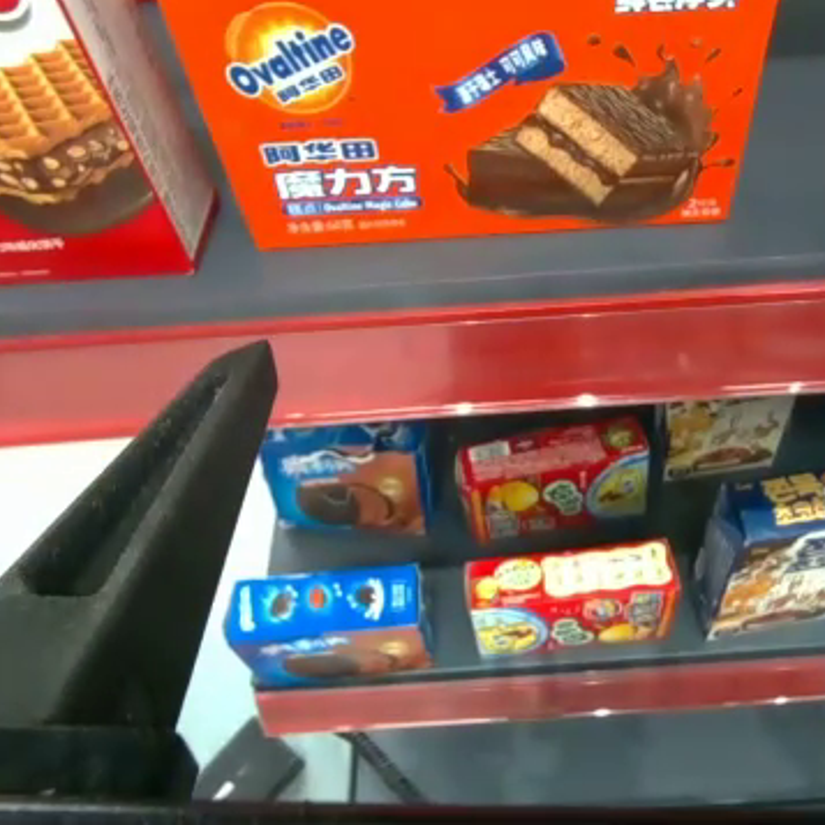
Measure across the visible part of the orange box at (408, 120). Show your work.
Actual size: about 17.8 cm
Endpoints: (209, 120), (749, 120)
Size in pixels = 749 - 209 = 540 px
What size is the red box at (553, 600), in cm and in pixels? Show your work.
Actual size: about 15.1 cm
Endpoints: (471, 610), (677, 587)
Size in pixels = sqrt((677 - 471)^2 + (610 - 587)^2) = 207 px
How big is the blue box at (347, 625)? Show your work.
Actual size: about 14.0 cm
Endpoints: (227, 637), (423, 619)
Size in pixels = sqrt((423 - 227)^2 + (637 - 619)^2) = 197 px
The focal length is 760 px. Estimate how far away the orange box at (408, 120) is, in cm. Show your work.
Depth = focal length * actual size / size in pixels = 760 * 17.8 / 540 = 25.1 cm
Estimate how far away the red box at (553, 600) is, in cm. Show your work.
Depth = focal length * actual size / size in pixels = 760 * 15.1 / 207 = 55.4 cm
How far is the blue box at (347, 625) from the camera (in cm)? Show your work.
Depth = focal length * actual size / size in pixels = 760 * 14.0 / 197 = 54.0 cm
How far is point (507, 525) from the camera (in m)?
0.66
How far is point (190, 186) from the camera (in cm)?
28.2
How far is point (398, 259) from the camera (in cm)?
28.0
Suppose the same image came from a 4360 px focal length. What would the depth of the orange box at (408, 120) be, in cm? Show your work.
Depth = focal length * actual size / size in pixels = 4360 * 17.8 / 540 = 143.7 cm
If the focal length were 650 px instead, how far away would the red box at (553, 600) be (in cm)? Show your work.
Depth = focal length * actual size / size in pixels = 650 * 15.1 / 207 = 47.4 cm
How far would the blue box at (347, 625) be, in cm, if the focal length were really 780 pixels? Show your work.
Depth = focal length * actual size / size in pixels = 780 * 14.0 / 197 = 55.4 cm
